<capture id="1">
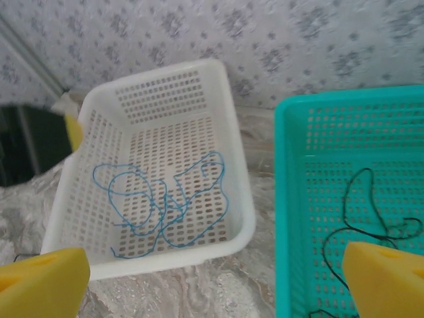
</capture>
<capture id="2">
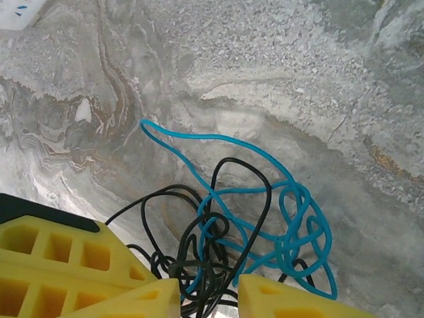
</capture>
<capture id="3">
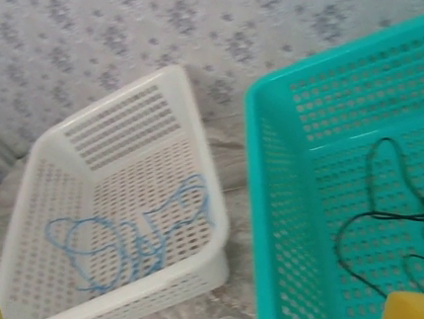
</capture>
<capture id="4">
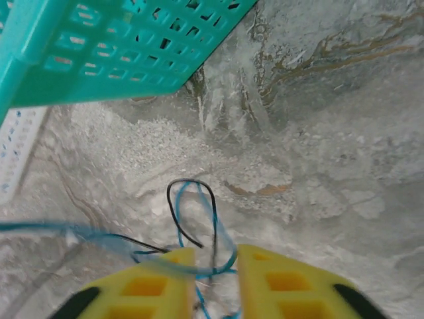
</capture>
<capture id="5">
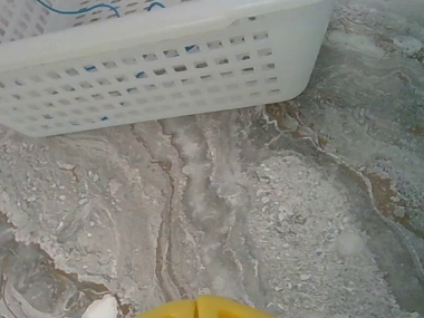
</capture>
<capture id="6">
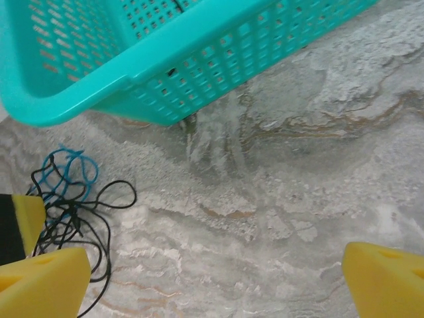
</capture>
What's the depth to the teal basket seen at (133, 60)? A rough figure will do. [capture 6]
99 millimeters
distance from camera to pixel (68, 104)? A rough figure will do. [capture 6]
103 millimeters
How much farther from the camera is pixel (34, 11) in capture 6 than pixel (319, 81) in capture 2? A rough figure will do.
32 millimeters
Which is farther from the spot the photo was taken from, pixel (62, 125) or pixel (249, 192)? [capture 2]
pixel (62, 125)
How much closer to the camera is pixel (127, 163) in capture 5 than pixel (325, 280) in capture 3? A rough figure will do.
85 millimeters
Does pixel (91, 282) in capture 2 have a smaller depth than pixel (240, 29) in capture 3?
yes
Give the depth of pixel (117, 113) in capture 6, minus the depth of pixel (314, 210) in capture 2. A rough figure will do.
28 millimeters
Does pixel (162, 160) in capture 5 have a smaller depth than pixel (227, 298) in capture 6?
no
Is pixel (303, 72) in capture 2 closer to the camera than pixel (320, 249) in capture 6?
yes
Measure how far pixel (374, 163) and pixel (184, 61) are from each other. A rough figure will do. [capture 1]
379 millimeters
